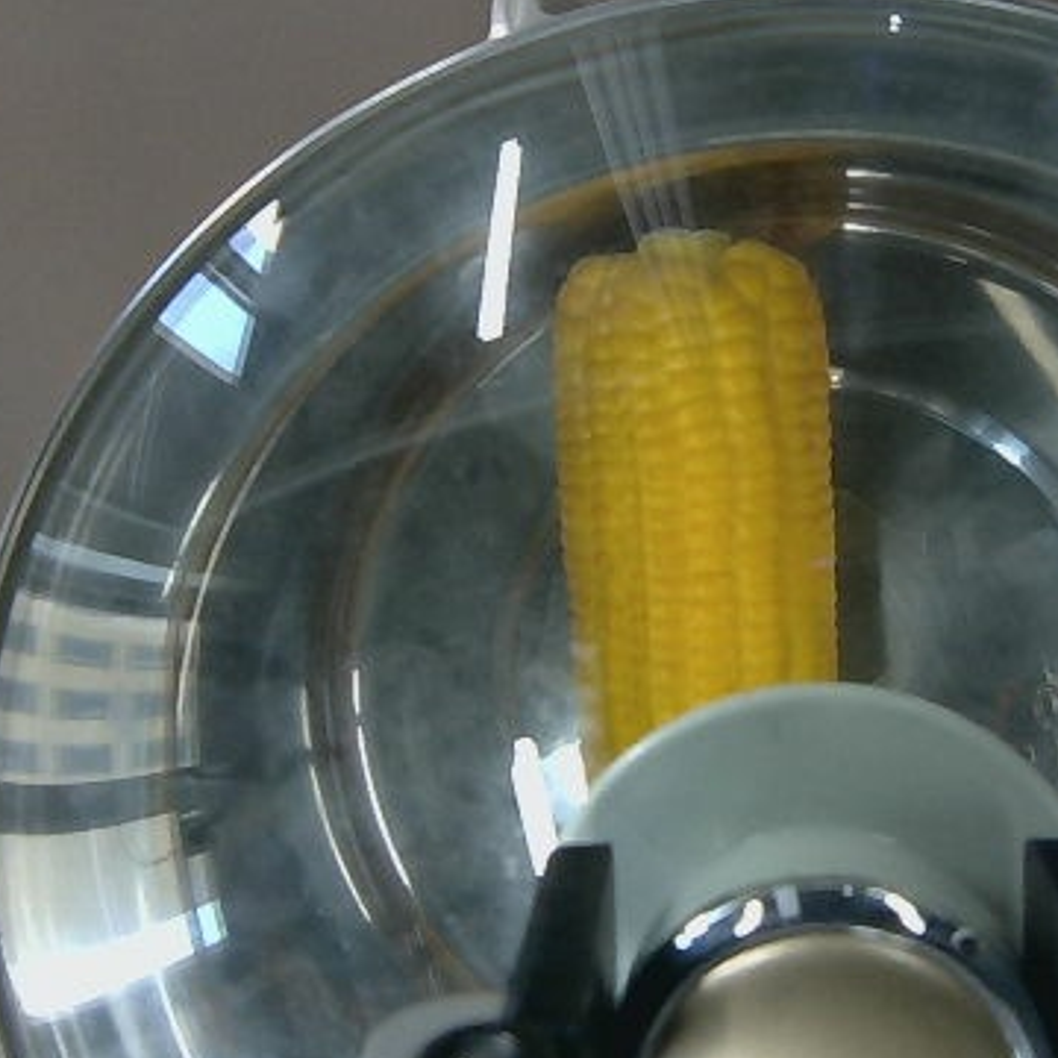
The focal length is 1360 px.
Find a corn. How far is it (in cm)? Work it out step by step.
Location: (686, 339)
Endpoints: (563, 498), (830, 487)
Size in pixels = √((830 - 563)² + (498 - 487)²) = 267 px
True size ≈ 4.7 cm
Depth = focal length · true size / size in pixels = 1360 · 4.7 / 267 = 23.9 cm
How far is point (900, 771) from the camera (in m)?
0.145
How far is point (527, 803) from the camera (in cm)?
27.1
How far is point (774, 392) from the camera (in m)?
0.228
